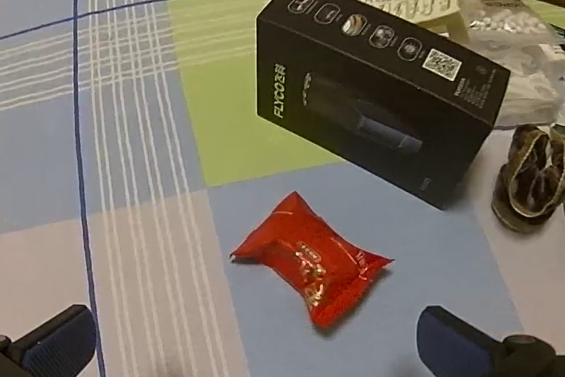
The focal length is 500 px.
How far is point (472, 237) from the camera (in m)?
0.258
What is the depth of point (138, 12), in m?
0.344
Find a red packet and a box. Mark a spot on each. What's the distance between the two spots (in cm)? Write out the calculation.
Red packet: at (319, 264), depth ≈ 22.3 cm
Box: at (396, 99), depth ≈ 22.1 cm
Gap in the image plane ≈ 8.4 cm
Depth gap = 22.3 - 22.1 = 0.2 cm
Distance = √(gap in the image plane² + depth gap²) = √(8.4² + 0.2²) = 8.4 cm
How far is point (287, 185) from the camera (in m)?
0.275
